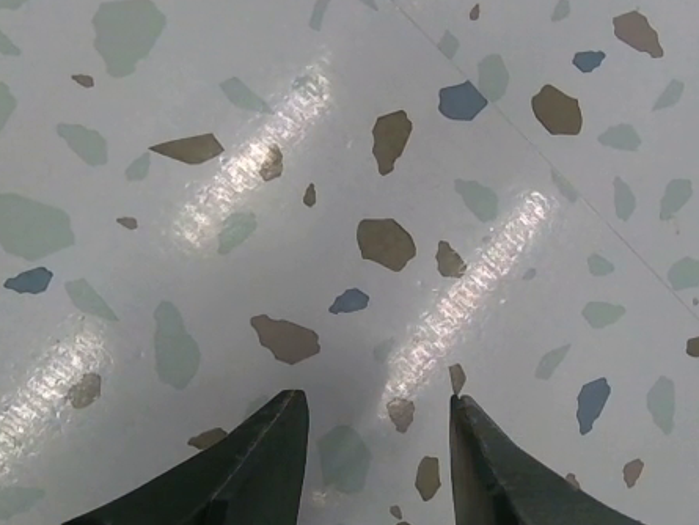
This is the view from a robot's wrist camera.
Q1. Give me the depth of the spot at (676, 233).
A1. 20.3cm

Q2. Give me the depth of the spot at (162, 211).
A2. 17.4cm

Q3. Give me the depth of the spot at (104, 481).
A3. 17.1cm

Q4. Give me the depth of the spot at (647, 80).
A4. 20.1cm

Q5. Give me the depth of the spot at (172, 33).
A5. 17.5cm

